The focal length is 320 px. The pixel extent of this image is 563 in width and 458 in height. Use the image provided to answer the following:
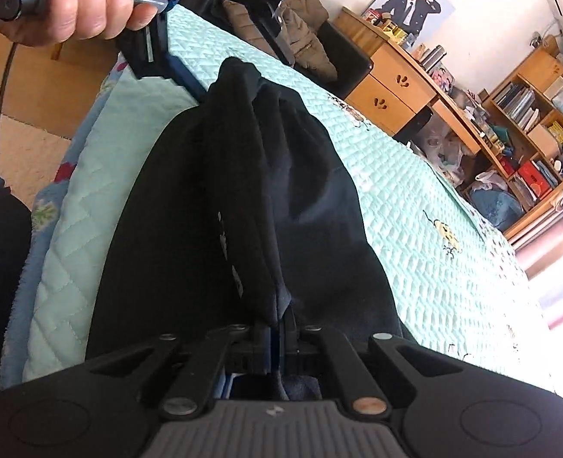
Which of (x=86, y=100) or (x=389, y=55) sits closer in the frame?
(x=86, y=100)

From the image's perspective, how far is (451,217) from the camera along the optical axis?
731mm

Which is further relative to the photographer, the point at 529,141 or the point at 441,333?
the point at 529,141

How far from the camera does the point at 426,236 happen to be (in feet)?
1.75

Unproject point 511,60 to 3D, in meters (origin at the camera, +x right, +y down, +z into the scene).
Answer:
(1.771, -1.307, 1.785)

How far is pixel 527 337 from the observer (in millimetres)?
700

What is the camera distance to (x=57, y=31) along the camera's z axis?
0.409 ft

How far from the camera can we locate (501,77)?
1.91 m

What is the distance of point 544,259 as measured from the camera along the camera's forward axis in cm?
167.3

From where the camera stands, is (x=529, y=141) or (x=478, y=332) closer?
(x=478, y=332)

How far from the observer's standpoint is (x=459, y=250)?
2.039 ft

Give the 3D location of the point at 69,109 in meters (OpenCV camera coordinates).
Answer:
(-0.728, -0.417, 0.893)

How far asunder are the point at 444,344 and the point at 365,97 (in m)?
1.23

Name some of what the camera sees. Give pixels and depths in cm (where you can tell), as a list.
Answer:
- black garment (232, 195)
- mint-green quilted bed (426, 195): 67.5 cm

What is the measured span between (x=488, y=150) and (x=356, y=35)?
1086 mm

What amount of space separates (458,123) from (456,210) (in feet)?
3.31

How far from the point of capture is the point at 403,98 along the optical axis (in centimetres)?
135.9

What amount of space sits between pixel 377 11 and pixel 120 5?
1824 millimetres
